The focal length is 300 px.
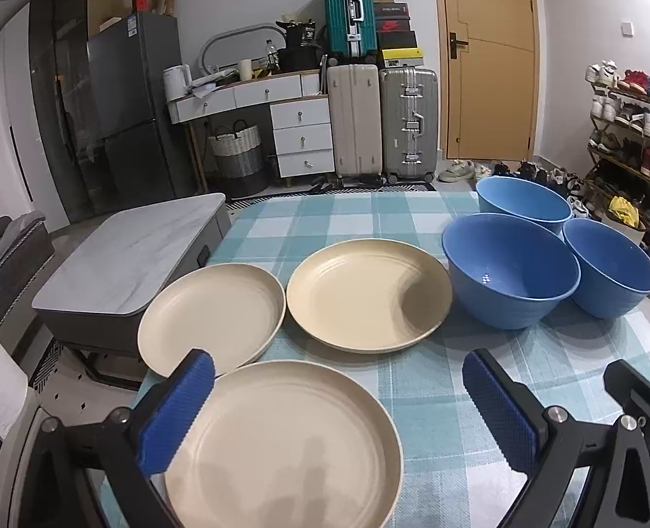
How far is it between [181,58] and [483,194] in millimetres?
2342

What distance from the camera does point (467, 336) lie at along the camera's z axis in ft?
0.972

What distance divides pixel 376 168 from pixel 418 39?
1.107m

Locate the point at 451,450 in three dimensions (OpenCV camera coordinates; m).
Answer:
(0.103, 0.155, 0.196)

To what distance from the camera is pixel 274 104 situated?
1.550 m

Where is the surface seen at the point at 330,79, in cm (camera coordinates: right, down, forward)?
(1.7, -104.5, 145.4)

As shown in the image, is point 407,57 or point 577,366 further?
point 407,57

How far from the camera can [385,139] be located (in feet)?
5.411

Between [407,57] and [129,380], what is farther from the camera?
[407,57]

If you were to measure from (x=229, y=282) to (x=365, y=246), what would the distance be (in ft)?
0.662

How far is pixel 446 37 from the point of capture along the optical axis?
1591 mm

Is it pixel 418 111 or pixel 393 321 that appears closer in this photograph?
pixel 393 321

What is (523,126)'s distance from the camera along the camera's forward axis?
1.926 metres

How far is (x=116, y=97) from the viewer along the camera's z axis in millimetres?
1387

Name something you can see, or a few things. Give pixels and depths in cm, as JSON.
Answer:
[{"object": "desk", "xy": [322, 219], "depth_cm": 56.4}]

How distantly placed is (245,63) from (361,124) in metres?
0.813

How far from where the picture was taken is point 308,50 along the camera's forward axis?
4.583 feet

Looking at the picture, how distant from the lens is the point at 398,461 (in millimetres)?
182
